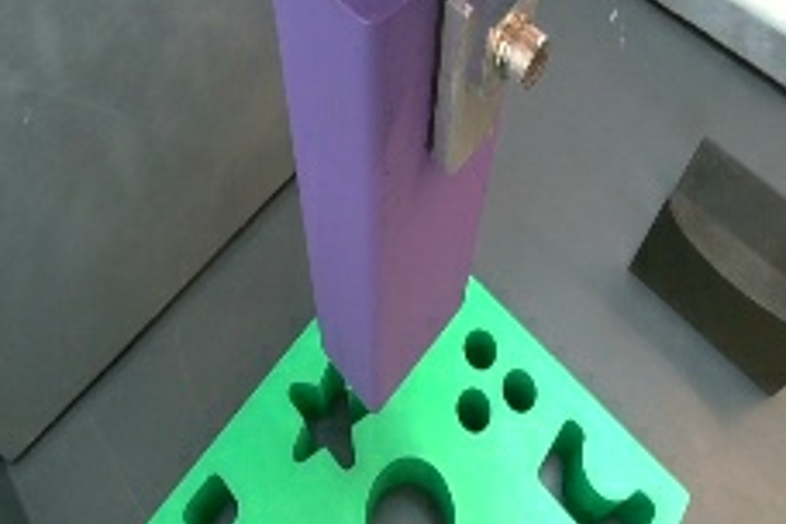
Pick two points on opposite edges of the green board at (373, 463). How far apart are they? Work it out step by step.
True size ≈ 28.0 cm
Opposite edges: (198, 463), (660, 463)
Apparent size = 660 - 198 = 462 px
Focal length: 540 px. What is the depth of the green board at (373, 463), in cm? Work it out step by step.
Distance from the camera = focal length × true size / apparent size = 540 × 28.0 / 462 = 32.7 cm
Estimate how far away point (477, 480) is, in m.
0.322
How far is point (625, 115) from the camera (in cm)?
50.5
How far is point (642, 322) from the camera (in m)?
0.419
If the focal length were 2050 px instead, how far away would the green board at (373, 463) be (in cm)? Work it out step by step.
Distance from the camera = focal length × true size / apparent size = 2050 × 28.0 / 462 = 124.2 cm
